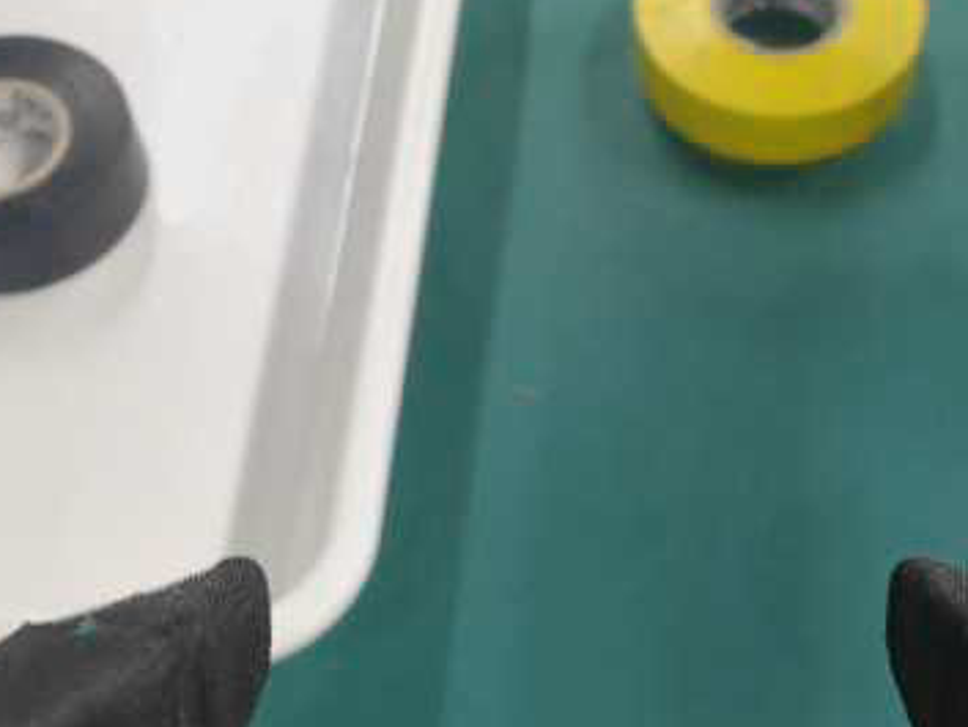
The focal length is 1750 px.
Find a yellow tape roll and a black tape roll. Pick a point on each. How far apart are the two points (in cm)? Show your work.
Yellow tape roll: pixel (777, 9), depth ≈ 46.8 cm
Black tape roll: pixel (4, 160), depth ≈ 44.6 cm
Difference across the image ≈ 20.6 cm
Depth difference = 46.8 - 44.6 = 2.2 cm
Straight-line distance = √(difference across the image² + depth difference²) = √(20.6² + 2.2²) = 20.7 cm
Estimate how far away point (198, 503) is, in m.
0.40
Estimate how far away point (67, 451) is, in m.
0.41
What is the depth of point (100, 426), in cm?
41.4
